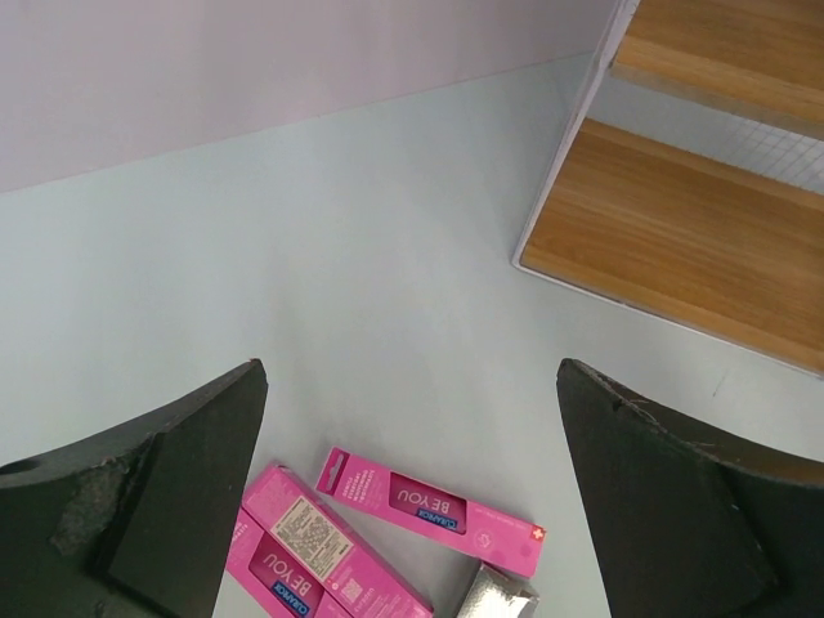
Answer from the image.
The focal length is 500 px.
<question>How much approach distance remains between the fingertips and the pink cartons near (328, 560)? Give it in centimetres. A rough figure will do. Spell it out.</question>
<answer>one centimetre</answer>
<question>Estimate how far the pink cartons near (328, 560) sits to the left or right of the gripper tips. Give it in centimetres. A rough figure will do. Spell it out.</question>
<answer>left by six centimetres</answer>
